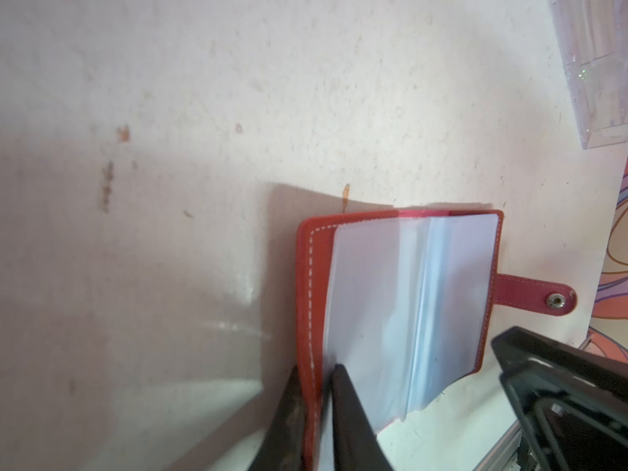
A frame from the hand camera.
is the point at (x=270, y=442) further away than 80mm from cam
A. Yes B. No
B

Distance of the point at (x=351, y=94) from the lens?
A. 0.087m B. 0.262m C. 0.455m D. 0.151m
A

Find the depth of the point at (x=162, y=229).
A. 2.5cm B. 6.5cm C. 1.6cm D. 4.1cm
B

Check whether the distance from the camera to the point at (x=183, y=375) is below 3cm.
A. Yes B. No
B

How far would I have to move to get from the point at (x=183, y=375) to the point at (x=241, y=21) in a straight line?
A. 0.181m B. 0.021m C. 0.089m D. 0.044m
C

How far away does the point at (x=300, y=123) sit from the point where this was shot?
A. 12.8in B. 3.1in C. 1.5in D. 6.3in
B

